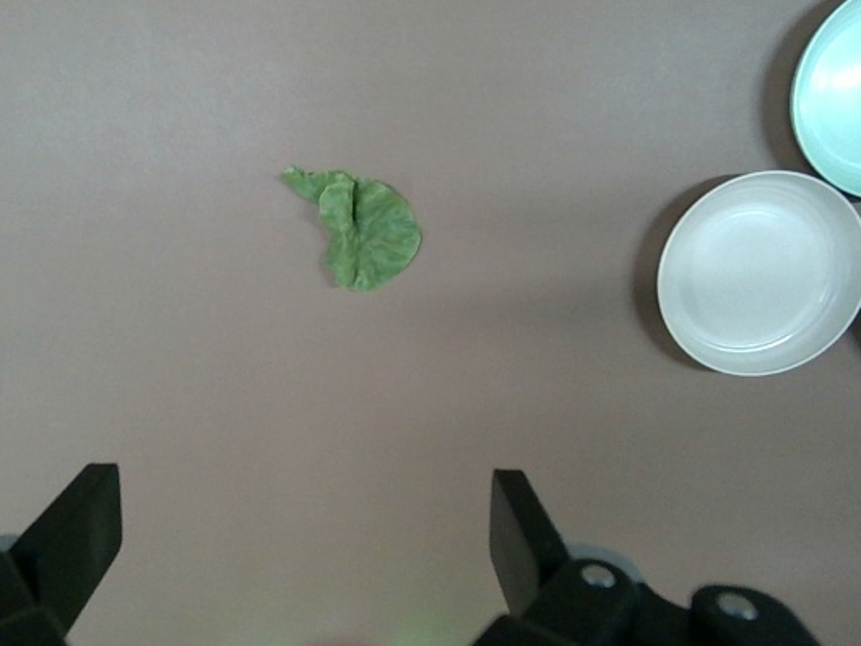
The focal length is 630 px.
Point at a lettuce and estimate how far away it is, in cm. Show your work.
Pixel: (366, 229)
Opposite edges: (335, 170), (389, 279)
Span in pixels = sqrt((389 - 335)^2 + (279 - 170)^2) = 122 px
Real span: about 11.9 cm
Depth = focal length * real span / span in pixels = 630 * 11.9 / 122 = 61.5 cm
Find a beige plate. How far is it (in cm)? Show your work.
Pixel: (759, 273)
Opposite edges: (758, 172), (758, 375)
Span in pixels = 375 - 172 = 203 px
Real span: about 19.8 cm
Depth = focal length * real span / span in pixels = 630 * 19.8 / 203 = 61.4 cm
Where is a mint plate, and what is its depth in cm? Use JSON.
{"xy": [837, 94], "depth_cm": 57.4}
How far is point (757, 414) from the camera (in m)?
0.641
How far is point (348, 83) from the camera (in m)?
0.594
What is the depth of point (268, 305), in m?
0.635
